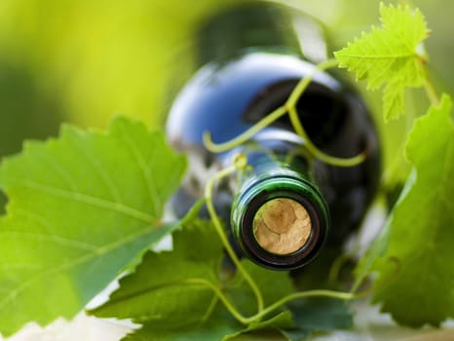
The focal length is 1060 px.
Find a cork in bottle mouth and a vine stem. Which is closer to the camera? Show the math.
Cork in bottle mouth: pixel (282, 226), depth ≈ 32.4 cm
Vine stem: pixel (223, 234), depth ≈ 37.2 cm
Depths: 32.4 < 37.2
Answer: cork in bottle mouth
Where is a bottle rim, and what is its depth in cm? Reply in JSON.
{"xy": [268, 195], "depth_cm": 31.7}
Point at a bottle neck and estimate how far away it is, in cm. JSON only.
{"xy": [280, 208], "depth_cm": 32.4}
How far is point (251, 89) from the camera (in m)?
0.432
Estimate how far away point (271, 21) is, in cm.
53.8
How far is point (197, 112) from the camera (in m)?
0.437
